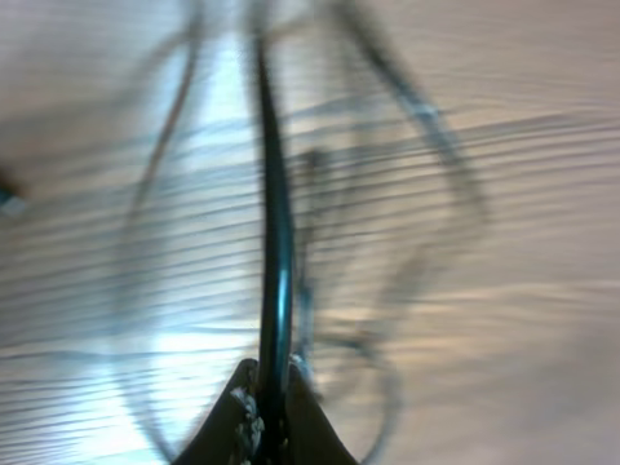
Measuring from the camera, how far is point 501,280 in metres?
0.309

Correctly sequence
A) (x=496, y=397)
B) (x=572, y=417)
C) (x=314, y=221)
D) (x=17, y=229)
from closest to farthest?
(x=17, y=229) < (x=314, y=221) < (x=496, y=397) < (x=572, y=417)

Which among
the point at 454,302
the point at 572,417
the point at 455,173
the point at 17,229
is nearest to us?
the point at 17,229

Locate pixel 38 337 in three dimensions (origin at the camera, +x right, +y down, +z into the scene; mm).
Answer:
(-131, 51, 191)

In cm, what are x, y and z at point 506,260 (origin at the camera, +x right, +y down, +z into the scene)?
(13.7, 2.0, 30.6)

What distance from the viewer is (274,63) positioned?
0.208 meters

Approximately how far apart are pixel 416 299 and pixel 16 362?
0.755 ft

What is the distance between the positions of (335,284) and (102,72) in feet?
0.540

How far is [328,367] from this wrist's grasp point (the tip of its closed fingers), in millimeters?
179

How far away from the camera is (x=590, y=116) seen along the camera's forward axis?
305 mm

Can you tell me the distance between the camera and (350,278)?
255mm

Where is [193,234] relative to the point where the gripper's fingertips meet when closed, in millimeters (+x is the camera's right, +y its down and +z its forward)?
(-51, -33, 116)

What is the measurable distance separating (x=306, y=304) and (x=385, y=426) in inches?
4.73

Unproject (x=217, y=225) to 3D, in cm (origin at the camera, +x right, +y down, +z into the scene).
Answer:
(-4.8, -0.4, 21.4)

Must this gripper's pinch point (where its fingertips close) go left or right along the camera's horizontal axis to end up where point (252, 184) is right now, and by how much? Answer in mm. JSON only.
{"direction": "left", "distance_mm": 21}

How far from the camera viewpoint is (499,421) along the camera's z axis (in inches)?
13.64

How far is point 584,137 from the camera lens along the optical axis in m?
0.307

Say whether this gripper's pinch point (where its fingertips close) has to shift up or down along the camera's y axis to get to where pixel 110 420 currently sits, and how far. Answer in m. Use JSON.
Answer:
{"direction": "down", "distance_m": 0.067}

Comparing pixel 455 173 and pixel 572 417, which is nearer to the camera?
pixel 455 173

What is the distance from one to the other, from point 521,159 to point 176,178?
0.223 meters

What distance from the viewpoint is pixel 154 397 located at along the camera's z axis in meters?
0.222

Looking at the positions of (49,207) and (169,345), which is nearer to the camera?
(49,207)

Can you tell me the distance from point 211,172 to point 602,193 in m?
0.292

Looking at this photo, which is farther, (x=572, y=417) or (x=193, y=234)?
(x=572, y=417)

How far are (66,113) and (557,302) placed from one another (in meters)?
0.356

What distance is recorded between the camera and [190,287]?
0.708ft

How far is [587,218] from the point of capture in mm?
329
